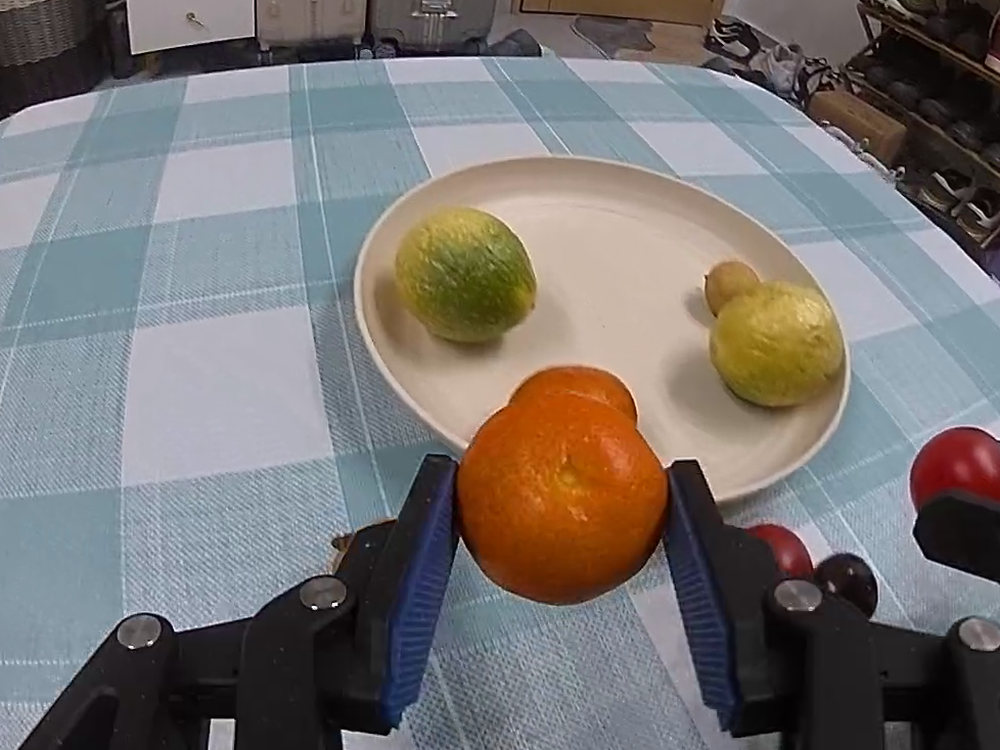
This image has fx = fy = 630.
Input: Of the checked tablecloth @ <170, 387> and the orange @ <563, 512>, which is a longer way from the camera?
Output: I'd go with the checked tablecloth.
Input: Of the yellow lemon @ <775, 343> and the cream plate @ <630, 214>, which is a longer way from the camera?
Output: I'd go with the cream plate.
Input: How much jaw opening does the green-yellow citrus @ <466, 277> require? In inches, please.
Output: Somewhere near 2.5 inches.
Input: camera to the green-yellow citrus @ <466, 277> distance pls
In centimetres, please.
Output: I'd estimate 26.5 centimetres.
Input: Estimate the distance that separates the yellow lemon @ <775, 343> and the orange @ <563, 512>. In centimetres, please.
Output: About 19.4 centimetres apart.
